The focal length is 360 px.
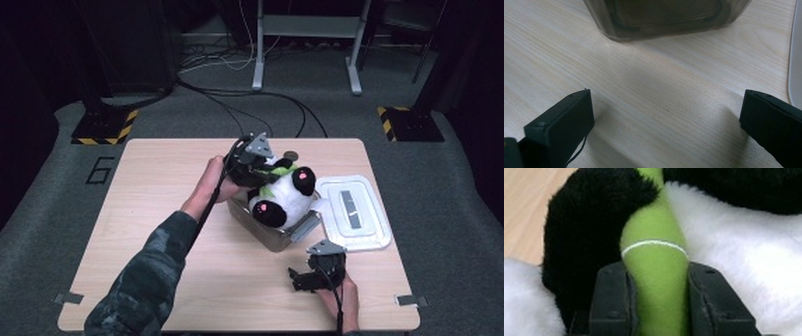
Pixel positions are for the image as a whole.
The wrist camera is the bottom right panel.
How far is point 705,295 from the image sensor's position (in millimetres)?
84

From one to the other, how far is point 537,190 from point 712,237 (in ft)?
1.142

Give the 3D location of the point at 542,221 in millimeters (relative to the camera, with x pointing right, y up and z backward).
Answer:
(-123, 34, -391)

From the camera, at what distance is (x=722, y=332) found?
0.243 ft

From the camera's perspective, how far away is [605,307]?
77 mm

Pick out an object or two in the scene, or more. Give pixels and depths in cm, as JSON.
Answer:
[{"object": "green bamboo stalk", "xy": [656, 242], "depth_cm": 10.0}]

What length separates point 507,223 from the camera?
0.396m

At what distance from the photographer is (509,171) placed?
44.0 centimetres

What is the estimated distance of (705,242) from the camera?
0.373 feet

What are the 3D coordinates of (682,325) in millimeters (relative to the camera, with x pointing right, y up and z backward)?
(7, -19, -91)

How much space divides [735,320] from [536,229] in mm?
347

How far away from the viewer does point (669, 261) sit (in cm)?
9.8

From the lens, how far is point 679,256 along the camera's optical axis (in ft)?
0.330
